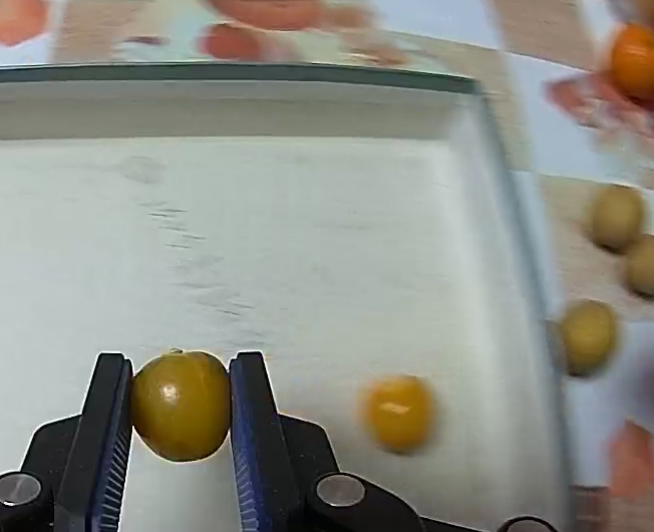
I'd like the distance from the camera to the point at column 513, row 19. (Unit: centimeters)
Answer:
28.2
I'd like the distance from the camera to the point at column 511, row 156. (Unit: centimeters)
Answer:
24.8
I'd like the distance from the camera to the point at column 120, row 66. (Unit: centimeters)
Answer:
17.3
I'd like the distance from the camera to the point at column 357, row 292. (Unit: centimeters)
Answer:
20.2
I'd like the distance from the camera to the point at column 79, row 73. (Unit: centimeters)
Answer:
17.1
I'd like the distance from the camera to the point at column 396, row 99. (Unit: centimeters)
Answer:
21.1
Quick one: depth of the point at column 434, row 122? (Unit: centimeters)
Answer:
22.6
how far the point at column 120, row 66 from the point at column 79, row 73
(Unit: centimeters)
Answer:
1.3
